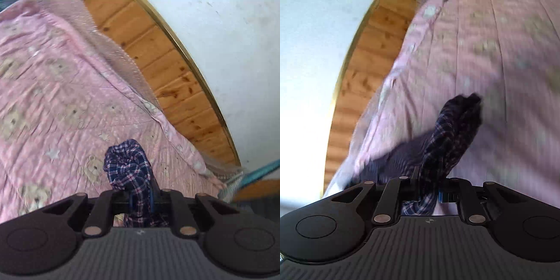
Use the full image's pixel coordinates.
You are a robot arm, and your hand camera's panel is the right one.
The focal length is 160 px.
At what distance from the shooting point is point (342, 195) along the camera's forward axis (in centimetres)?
7.5

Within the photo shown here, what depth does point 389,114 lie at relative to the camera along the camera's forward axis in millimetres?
542

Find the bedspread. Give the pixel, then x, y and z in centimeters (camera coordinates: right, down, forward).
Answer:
(525, 97), at (13.3, -5.7, 16.8)

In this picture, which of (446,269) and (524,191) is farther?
(524,191)

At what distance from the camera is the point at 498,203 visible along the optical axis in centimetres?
6.5

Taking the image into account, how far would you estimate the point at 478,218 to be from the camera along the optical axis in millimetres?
58

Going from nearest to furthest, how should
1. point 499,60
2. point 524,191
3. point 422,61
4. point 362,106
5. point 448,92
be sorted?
point 524,191 < point 499,60 < point 448,92 < point 422,61 < point 362,106

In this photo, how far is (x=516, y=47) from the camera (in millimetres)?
184

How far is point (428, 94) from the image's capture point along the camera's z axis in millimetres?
367

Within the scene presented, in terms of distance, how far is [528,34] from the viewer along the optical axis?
0.540 feet

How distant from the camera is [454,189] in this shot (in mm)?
92

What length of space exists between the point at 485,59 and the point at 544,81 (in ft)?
0.39

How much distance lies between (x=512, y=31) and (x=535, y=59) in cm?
8.1

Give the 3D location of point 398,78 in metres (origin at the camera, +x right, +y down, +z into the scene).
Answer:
(-0.077, -0.218, 0.532)

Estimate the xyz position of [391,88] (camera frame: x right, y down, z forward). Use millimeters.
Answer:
(-107, -188, 561)

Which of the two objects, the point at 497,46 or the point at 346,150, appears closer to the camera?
the point at 497,46

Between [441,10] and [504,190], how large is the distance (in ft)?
1.67

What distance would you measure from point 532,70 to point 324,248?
257mm
